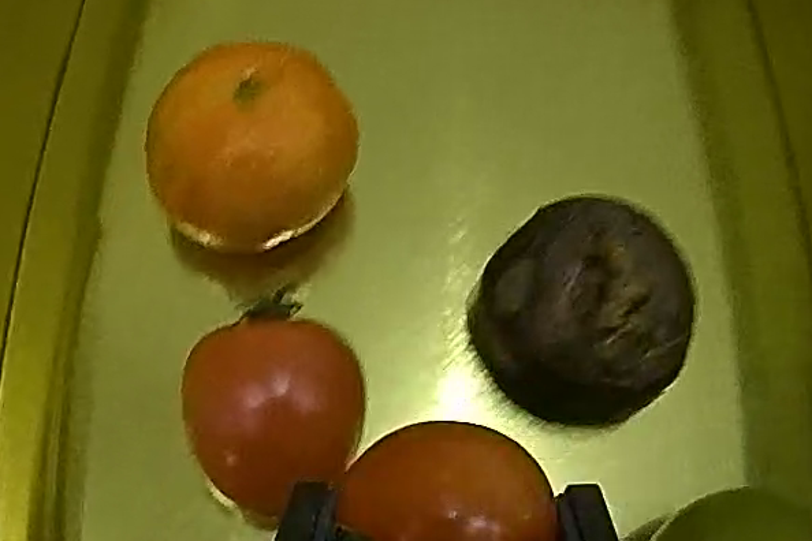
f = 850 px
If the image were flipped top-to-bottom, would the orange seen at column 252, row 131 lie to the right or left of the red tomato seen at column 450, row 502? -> left
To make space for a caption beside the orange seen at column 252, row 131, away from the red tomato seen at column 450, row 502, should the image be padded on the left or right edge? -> left
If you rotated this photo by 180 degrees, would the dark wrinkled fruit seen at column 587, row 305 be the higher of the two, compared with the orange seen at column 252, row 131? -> yes
